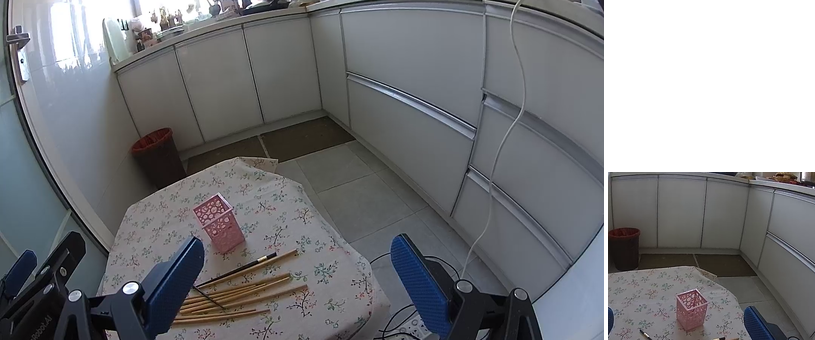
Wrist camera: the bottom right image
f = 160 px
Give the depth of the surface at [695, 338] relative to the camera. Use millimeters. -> 441 mm
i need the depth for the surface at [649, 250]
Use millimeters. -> 1425 mm
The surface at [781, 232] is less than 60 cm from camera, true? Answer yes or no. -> no
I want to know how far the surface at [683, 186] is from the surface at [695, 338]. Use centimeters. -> 116.5 cm
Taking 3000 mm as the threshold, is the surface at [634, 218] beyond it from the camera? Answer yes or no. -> no
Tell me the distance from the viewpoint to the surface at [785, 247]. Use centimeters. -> 97.7 cm
